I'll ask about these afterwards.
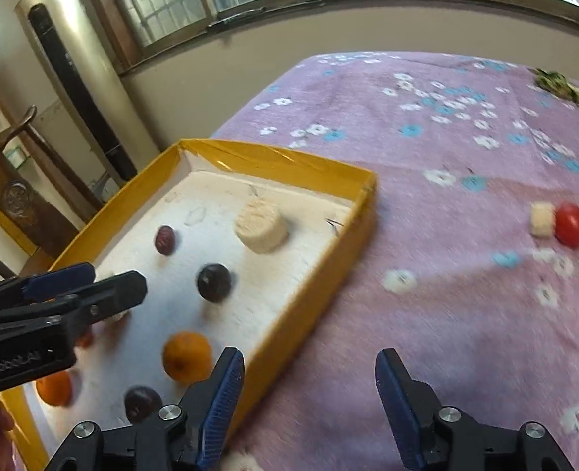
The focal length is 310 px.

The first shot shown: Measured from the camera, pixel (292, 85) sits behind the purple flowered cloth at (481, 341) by 331 millimetres.
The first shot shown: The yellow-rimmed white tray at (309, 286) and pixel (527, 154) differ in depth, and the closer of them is the yellow-rimmed white tray at (309, 286).
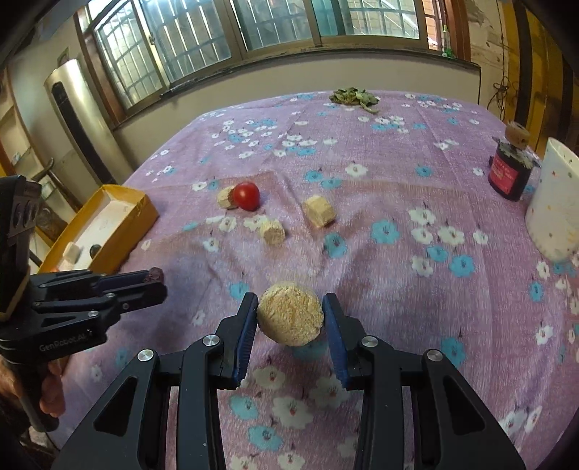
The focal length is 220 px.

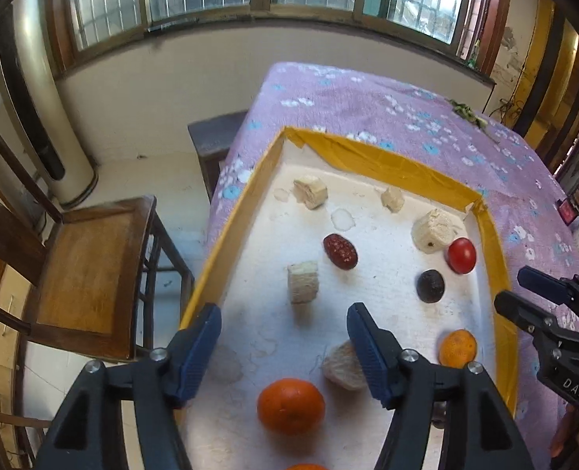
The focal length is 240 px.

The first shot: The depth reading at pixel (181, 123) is 1720 millimetres.
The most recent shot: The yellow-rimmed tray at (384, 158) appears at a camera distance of 210 millimetres.
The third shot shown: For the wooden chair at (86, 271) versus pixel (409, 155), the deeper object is the wooden chair at (86, 271).
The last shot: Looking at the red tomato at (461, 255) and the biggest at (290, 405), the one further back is the red tomato.
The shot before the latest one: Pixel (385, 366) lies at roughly 61 millimetres from the camera.
